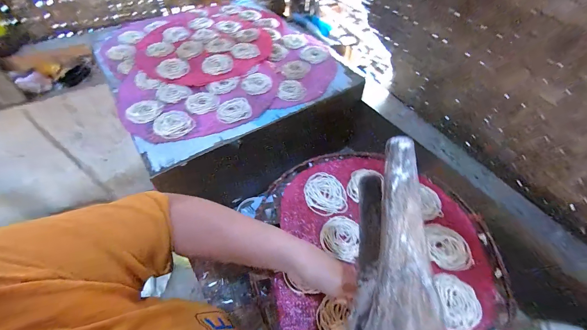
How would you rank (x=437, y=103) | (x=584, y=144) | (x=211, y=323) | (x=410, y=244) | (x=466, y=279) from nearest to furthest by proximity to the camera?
1. (x=410, y=244)
2. (x=211, y=323)
3. (x=466, y=279)
4. (x=584, y=144)
5. (x=437, y=103)

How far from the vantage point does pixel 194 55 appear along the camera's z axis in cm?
67.4

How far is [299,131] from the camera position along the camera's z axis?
0.547 meters

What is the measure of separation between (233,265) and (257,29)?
0.646 m

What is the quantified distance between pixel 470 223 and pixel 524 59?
1.152ft

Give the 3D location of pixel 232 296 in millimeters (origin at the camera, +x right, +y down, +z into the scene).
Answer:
(-129, 278, 557)

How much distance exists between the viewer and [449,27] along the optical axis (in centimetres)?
61.2

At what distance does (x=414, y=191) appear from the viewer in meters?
0.192

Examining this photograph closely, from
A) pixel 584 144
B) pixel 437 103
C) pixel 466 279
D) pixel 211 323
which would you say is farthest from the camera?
pixel 437 103

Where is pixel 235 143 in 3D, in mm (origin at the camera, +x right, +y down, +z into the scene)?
(-113, -42, 517)

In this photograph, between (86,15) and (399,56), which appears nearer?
(399,56)

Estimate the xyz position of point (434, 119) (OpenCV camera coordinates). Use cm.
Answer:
(39.9, -13.0, 74.7)

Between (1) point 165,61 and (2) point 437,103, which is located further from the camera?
(2) point 437,103

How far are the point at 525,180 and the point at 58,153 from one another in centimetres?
155.6

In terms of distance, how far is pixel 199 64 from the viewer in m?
0.648

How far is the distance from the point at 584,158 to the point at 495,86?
21.0cm

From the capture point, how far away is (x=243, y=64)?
0.656 m

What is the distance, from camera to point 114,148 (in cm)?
115.0

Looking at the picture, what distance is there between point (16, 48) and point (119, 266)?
3.575 ft

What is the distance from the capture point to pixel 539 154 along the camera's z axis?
55.7 centimetres

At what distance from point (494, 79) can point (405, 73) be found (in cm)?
23.6

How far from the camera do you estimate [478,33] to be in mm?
566

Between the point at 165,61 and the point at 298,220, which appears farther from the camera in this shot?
the point at 165,61
